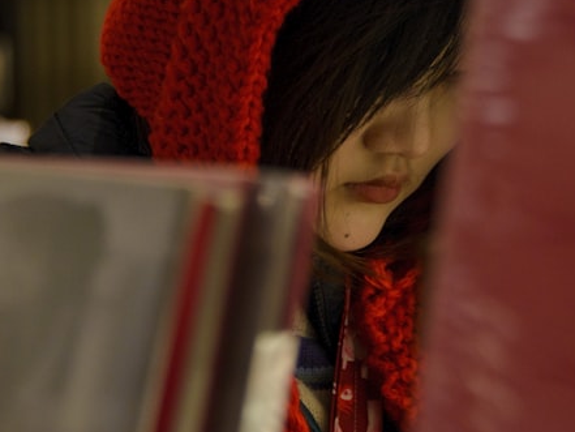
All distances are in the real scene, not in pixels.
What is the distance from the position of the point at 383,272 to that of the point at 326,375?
108mm

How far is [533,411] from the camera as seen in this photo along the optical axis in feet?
0.89

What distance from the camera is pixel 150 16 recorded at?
2.66 feet

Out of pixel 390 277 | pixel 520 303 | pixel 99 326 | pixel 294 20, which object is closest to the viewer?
pixel 520 303

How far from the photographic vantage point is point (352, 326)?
3.19 ft

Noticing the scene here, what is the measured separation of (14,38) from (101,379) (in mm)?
3519

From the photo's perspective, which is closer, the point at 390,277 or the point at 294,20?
the point at 294,20

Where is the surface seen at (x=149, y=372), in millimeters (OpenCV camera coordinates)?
(-40, 45, 310)

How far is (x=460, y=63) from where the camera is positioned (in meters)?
0.81

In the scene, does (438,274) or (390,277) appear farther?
(390,277)

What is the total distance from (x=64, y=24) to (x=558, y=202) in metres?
3.45

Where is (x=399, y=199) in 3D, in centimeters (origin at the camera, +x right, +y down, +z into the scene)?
(10, -1, 89)

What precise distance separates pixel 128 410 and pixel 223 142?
465 mm

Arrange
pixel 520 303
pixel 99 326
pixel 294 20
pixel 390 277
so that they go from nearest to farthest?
pixel 520 303, pixel 99 326, pixel 294 20, pixel 390 277

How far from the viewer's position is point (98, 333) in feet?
1.06

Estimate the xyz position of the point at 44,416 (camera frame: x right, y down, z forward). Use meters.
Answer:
(-0.07, 0.06, 0.33)

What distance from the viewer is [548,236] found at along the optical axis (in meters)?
0.27

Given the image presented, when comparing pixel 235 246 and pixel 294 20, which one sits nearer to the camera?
pixel 235 246

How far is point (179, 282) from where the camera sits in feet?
1.01

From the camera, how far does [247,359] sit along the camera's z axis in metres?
0.31

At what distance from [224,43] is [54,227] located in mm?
440

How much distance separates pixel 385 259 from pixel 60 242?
26.1 inches

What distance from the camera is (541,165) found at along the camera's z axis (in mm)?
271
